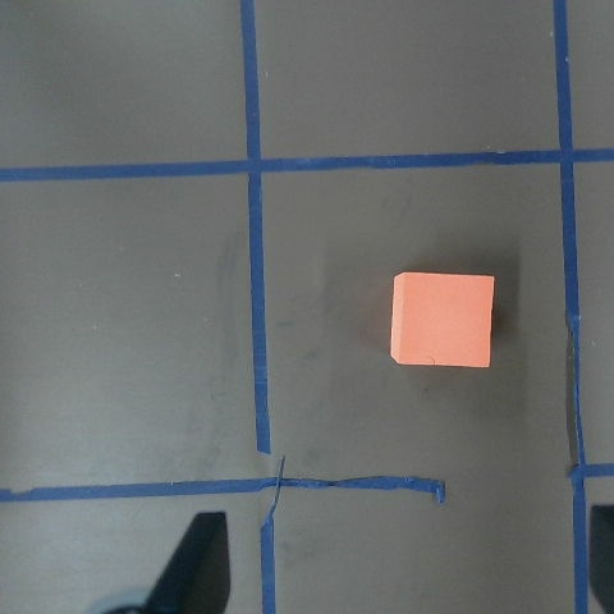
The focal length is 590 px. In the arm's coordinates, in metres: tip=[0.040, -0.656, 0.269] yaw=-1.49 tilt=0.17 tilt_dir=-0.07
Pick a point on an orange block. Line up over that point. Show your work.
Orange block: pixel (441, 312)
Where the gripper would land: (371, 410)
Gap right in the picture ≈ 0.045 m
Gap up in the picture ≈ 0.069 m
Picture right, in the arm's axes = (cos(yaw), sin(yaw)) = (cos(-1.49), sin(-1.49)) = (0.081, -0.997)
Picture up, in the arm's axes = (-sin(yaw), cos(yaw)) = (0.997, 0.081)
Move = gap right × picture right + gap up × picture up = 0.045 × (0.081, -0.997) + 0.069 × (0.997, 0.081) = (0.072, -0.039) m
Goal = tip + move = (0.040, -0.656) + (0.072, -0.039) = (0.112, -0.695) m
Distance to move = √(0.072² + (-0.039)²) = 0.082 m
Already lined up (within 0.02 m)? 0.082 ≥ 0.02, so no
